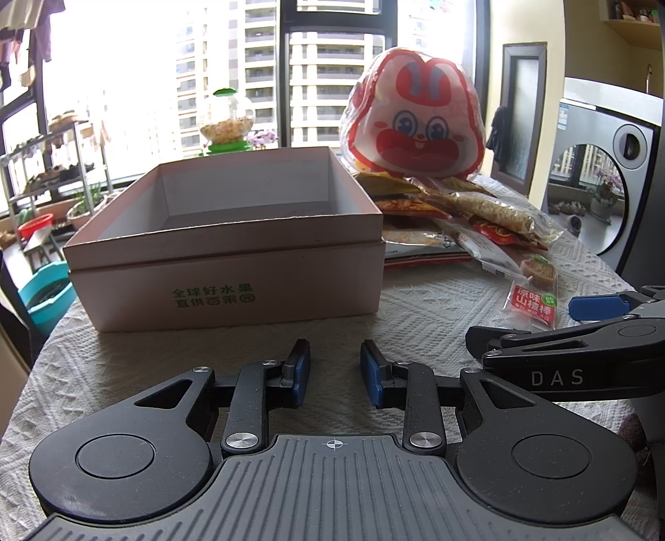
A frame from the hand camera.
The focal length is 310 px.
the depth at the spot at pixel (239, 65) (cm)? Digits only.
161.7
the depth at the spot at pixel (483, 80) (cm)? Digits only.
167.5
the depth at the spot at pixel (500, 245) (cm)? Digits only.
27.5
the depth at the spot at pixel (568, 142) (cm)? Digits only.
106.9
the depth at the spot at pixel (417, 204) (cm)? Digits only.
29.2
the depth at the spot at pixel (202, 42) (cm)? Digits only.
147.6
